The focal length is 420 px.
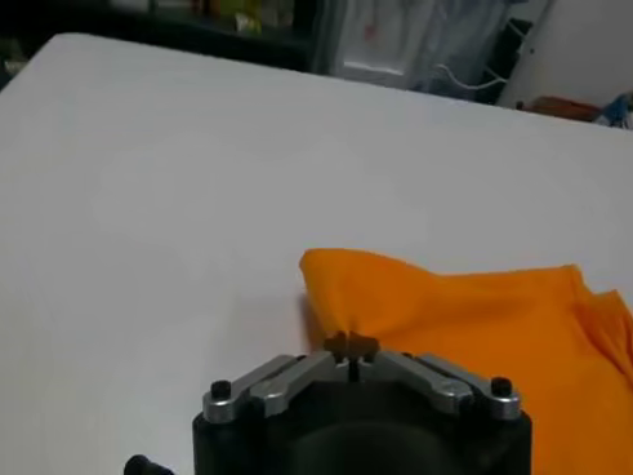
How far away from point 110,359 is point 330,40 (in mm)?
1527

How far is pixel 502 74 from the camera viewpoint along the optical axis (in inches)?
68.04

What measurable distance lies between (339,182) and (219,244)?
144mm

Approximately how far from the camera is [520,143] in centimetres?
56.2

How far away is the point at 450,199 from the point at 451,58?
1.737 meters

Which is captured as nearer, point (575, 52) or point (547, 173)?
point (547, 173)

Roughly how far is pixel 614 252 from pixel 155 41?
5.903 ft

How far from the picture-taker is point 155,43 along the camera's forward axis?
172.4cm

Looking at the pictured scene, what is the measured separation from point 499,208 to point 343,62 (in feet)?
4.101

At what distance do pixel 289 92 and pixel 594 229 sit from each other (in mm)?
385

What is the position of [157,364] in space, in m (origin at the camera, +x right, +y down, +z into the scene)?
(-0.092, 0.074, 0.246)

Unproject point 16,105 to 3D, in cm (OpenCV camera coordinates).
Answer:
(-27.9, -12.2, 39.8)

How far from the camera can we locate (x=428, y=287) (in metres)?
0.291

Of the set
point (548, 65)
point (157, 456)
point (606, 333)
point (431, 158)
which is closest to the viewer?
point (157, 456)

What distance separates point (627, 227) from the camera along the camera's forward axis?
462 mm

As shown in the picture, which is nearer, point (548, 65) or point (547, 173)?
point (547, 173)

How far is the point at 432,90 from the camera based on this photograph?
178.7 cm

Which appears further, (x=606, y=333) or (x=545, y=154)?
(x=545, y=154)

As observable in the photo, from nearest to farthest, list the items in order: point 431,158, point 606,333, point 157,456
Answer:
point 157,456
point 606,333
point 431,158

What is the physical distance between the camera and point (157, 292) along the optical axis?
0.282 m

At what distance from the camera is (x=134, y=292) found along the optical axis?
0.912 feet

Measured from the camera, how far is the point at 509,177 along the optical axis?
48.8 cm

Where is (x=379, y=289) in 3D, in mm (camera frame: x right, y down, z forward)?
(42, 35, 279)
